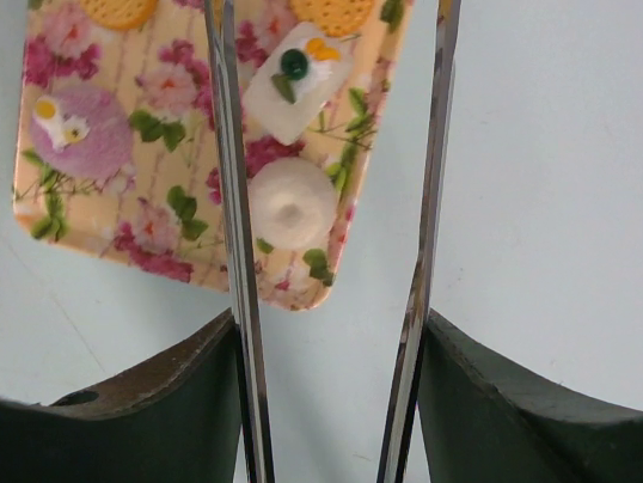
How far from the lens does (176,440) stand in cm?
7.8

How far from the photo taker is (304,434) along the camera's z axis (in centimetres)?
34.0

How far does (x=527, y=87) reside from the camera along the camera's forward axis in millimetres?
278

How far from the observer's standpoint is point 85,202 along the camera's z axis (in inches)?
12.27

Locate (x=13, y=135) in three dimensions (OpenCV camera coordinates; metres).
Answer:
(-0.200, -0.069, 0.309)

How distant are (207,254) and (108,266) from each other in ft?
0.236

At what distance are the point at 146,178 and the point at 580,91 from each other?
10.72 inches

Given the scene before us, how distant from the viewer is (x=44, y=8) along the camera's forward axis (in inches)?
11.13

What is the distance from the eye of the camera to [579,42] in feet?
0.886

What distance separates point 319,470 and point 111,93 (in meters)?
0.299

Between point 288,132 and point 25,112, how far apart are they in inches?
6.64

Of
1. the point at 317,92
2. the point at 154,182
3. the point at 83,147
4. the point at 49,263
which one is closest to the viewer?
the point at 317,92

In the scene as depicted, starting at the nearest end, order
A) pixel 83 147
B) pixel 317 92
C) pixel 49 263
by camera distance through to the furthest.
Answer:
pixel 317 92, pixel 83 147, pixel 49 263

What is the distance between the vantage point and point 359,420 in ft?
1.096

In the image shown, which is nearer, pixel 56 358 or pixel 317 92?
pixel 317 92

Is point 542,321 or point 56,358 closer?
point 542,321

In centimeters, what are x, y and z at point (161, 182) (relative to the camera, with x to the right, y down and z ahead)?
(-10.2, -3.8, 30.4)

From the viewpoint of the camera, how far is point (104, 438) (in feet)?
0.179

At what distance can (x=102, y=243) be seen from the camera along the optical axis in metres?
0.312

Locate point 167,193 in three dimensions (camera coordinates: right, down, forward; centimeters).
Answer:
(-9.9, -3.1, 30.5)

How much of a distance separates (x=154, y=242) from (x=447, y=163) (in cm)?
19.7

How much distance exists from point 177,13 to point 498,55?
191mm
